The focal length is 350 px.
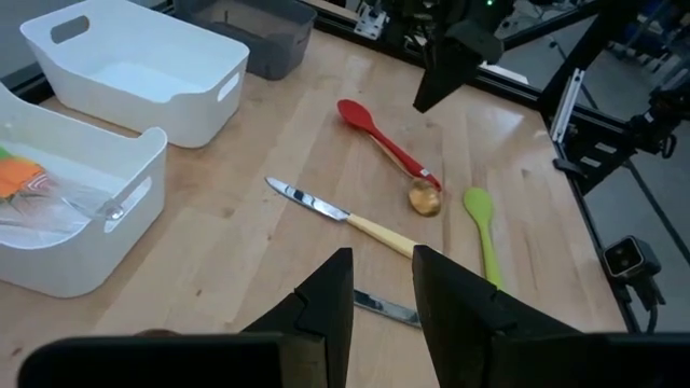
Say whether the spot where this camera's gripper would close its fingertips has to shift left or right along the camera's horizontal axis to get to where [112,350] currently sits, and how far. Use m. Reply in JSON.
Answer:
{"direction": "left", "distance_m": 0.034}

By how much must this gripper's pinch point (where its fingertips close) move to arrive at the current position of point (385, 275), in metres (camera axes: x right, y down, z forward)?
(0.028, 0.060, 0.246)

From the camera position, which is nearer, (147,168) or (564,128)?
(147,168)

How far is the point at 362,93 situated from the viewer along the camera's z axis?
59.5cm

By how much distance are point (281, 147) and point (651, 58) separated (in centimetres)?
557.5

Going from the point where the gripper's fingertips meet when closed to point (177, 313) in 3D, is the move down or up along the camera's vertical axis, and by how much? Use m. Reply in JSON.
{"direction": "down", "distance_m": 0.073}

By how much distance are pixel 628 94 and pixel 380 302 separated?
4.171 meters

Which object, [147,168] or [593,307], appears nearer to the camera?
[147,168]

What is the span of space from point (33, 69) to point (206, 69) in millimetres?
182

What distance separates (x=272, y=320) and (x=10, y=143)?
423 mm

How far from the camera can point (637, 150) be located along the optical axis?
0.766 meters

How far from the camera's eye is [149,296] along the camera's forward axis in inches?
11.02

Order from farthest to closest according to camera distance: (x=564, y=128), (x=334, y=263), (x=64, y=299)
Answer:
(x=564, y=128)
(x=64, y=299)
(x=334, y=263)

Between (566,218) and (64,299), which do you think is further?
(566,218)

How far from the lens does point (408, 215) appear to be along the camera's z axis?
42.5 centimetres

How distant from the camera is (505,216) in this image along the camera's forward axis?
1.557ft

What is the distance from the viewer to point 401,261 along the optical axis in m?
0.374

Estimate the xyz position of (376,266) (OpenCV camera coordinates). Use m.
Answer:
(0.030, 0.071, 0.360)

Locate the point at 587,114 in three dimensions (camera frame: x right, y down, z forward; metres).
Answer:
(0.518, -0.179, 0.748)

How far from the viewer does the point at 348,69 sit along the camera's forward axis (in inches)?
25.12

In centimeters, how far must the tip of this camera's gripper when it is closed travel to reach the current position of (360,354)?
21.7

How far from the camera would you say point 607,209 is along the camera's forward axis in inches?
82.54

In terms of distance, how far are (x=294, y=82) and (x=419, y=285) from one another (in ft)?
1.705

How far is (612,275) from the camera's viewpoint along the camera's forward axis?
0.435 metres

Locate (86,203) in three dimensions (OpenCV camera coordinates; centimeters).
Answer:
(-17.5, 0.4, 23.1)

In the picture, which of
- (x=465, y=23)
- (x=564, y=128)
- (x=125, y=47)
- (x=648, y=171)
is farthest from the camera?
(x=648, y=171)

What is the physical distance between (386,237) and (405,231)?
0.124ft
